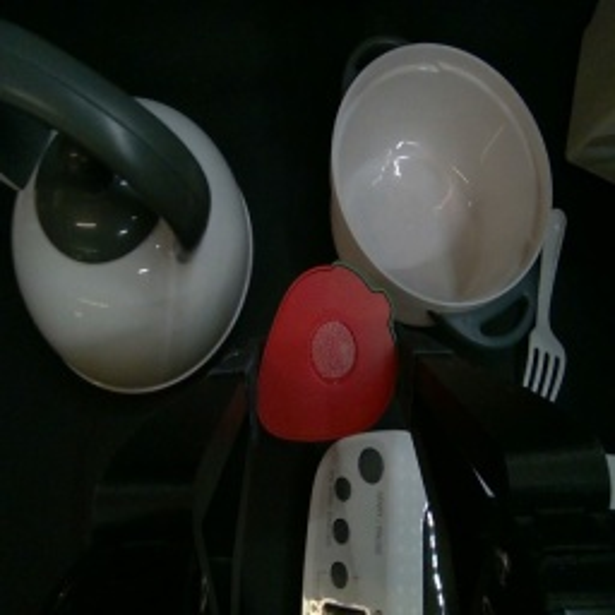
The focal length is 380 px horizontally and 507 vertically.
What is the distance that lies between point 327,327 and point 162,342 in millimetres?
104

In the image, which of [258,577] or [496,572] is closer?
[496,572]

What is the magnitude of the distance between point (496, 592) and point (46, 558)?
0.700ft

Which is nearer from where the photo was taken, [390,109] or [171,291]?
[171,291]

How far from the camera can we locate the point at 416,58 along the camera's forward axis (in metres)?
0.215

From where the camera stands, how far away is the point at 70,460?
204mm

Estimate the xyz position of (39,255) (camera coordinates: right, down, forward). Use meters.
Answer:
(-0.125, -0.017, 0.173)

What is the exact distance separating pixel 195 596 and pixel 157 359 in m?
0.137

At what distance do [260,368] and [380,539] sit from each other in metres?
0.103

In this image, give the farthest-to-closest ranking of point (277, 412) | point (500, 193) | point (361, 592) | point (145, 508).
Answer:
point (500, 193)
point (361, 592)
point (277, 412)
point (145, 508)

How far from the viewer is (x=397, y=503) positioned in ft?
0.614

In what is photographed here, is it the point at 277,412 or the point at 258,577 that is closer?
the point at 277,412

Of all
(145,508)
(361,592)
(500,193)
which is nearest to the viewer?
(145,508)

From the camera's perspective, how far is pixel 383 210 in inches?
9.72

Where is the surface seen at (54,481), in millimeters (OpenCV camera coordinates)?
(-137, 71, 200)

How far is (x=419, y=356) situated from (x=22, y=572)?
0.212 m

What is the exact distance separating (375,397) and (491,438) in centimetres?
4.9

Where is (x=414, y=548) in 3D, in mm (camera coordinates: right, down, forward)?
(51, 89, 182)

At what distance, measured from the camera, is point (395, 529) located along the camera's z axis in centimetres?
18.4

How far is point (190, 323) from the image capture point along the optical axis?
19.4 cm

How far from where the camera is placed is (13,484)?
0.198m

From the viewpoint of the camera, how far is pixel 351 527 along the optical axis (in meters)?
0.184

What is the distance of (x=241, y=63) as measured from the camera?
27.9 cm
